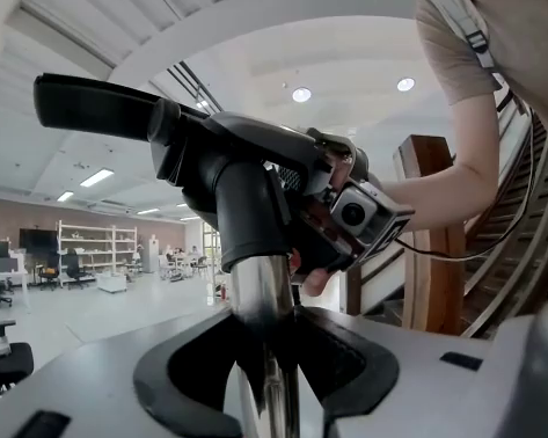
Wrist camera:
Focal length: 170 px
The surface at (109, 150) or the point seen at (229, 161), farther from camera? Return JSON. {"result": "surface at (109, 150)"}
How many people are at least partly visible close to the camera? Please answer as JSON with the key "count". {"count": 1}
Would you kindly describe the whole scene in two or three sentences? In the foreground, a shiny metal tube topped by a black part stands between two black gripper fingers, and a person in a short-sleeved top reaches in from the right with a device in hand. Behind them is a spacious room with a white ceiling, lights, white shelves, a dark screen and office chairs. A staircase with a brown wooden post is on the right.
From the camera, how far is the surface at (353, 247)? Give it in centimetres. Return JSON. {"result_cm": 13.3}
Of the two, the surface at (173, 92) and the surface at (377, 217), which is closest to the camera? Return JSON. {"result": "surface at (377, 217)"}
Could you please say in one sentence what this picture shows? Black gripper fingers are around a shiny metal tube with a black upper part, while a person's arm reaches in from the right holding a device, in a large bright room.
Find the distance between the point seen at (229, 161) and the surface at (173, 92). Give it in centimetres. Return JSON. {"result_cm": 235.7}
